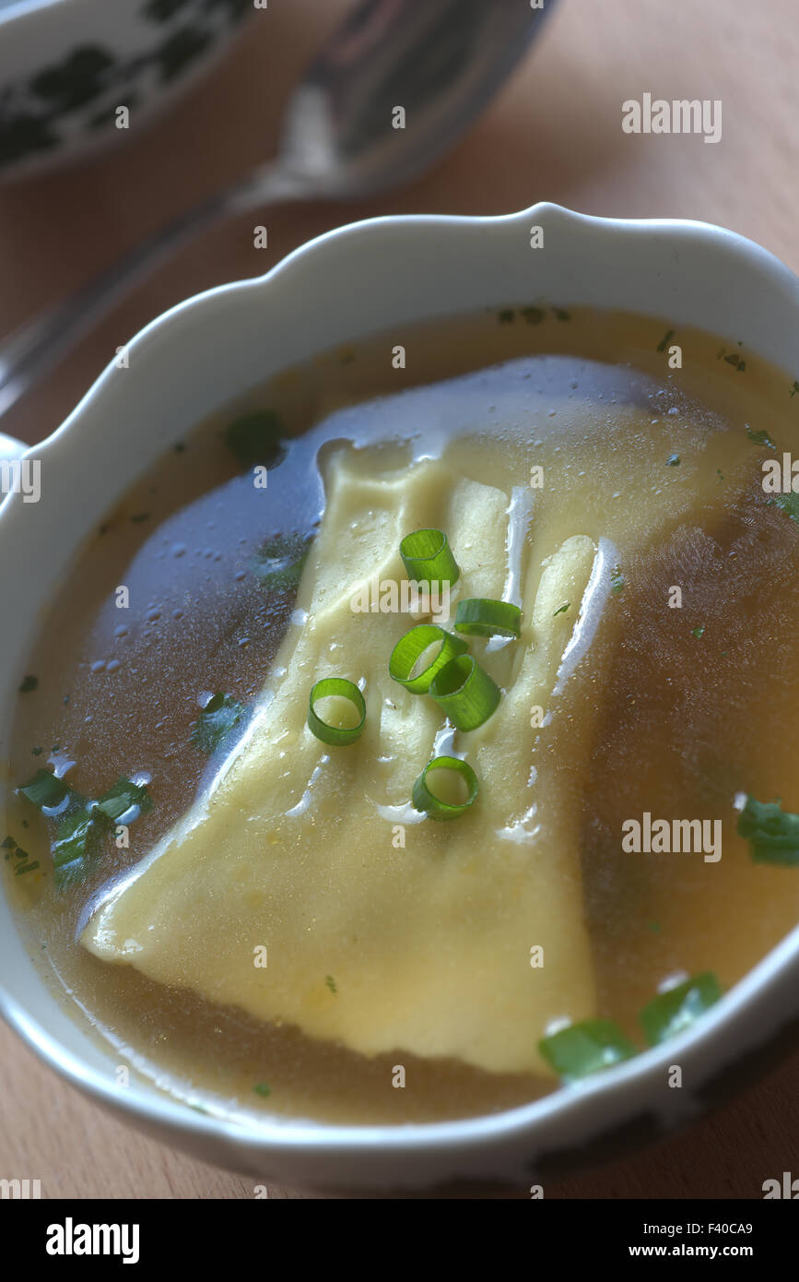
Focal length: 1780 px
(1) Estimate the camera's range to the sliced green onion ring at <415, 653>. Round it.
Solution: 20 centimetres
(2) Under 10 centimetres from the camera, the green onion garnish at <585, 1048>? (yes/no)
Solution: No
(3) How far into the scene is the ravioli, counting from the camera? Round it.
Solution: 20 centimetres
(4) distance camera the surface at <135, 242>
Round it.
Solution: 26 centimetres
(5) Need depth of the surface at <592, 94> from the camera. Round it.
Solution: 26 centimetres
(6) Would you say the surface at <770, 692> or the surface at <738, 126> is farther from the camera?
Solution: The surface at <738, 126>
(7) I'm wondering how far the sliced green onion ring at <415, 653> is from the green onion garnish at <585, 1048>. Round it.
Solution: 5 centimetres
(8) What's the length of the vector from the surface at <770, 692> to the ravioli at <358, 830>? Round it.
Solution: 5 centimetres
